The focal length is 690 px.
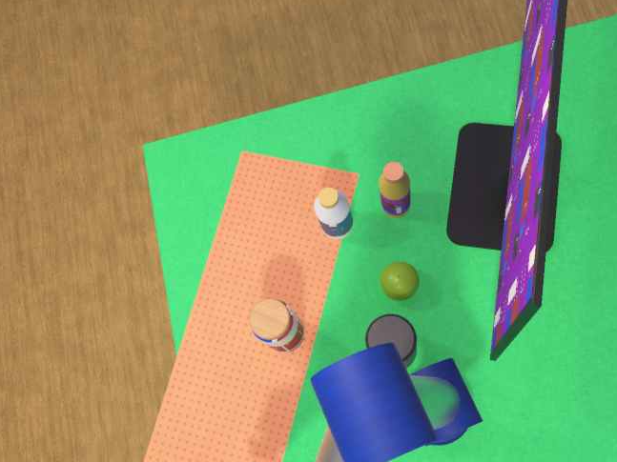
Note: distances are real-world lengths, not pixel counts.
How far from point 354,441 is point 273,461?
1.844ft

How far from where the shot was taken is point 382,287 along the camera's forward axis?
1.090 m

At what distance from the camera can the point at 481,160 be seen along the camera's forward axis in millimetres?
1163

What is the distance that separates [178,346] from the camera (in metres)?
1.154

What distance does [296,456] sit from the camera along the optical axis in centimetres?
107.1

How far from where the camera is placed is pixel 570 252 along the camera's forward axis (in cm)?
110.4

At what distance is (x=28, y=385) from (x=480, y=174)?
1.565m

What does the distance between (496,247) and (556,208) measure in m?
0.118

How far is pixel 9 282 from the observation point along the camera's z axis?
7.217ft

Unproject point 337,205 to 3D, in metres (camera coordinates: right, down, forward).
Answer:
(0.044, -0.039, 1.064)

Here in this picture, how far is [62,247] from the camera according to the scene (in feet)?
7.249

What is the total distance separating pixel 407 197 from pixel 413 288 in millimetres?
144

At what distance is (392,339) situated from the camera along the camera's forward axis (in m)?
0.995

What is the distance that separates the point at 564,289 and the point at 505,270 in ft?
0.847

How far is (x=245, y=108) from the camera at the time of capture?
7.426 feet

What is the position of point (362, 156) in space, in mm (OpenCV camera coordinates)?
(95, -129, 1208)

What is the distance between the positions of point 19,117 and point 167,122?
0.530 metres

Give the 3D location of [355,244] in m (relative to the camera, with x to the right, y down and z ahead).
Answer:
(0.078, 0.022, 1.162)
